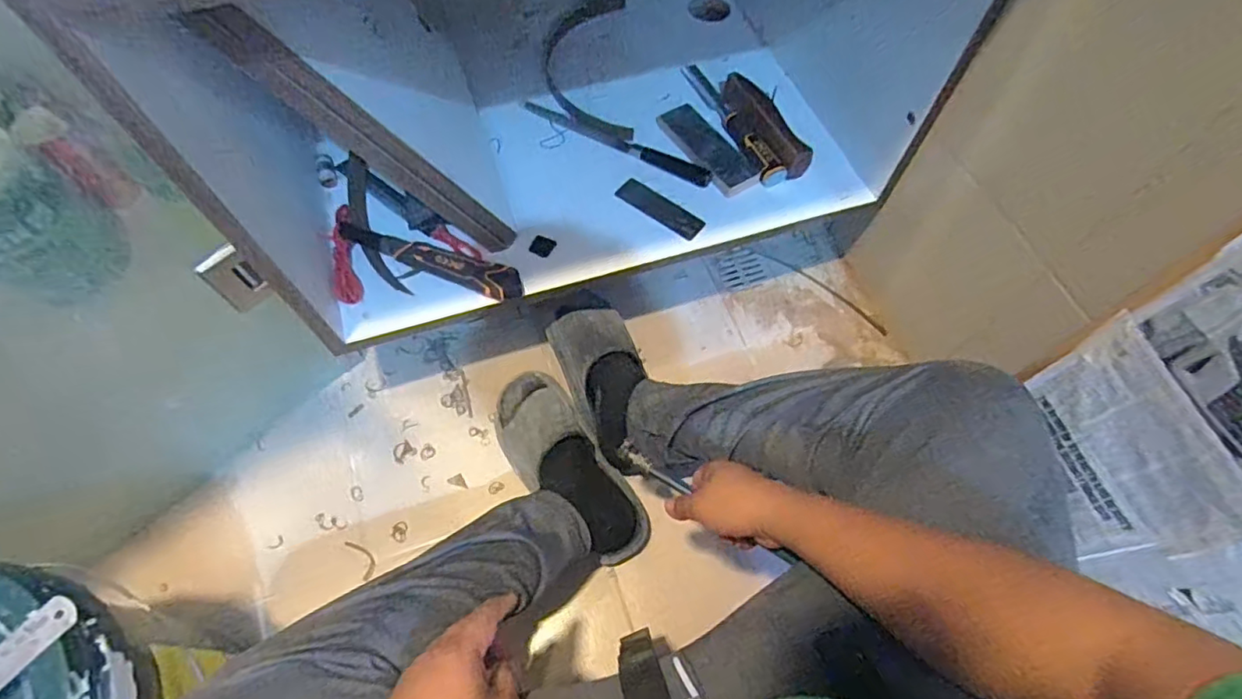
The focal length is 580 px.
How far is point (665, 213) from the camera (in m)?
0.826
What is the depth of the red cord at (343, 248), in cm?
76.7
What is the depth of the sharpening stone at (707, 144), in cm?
86.3
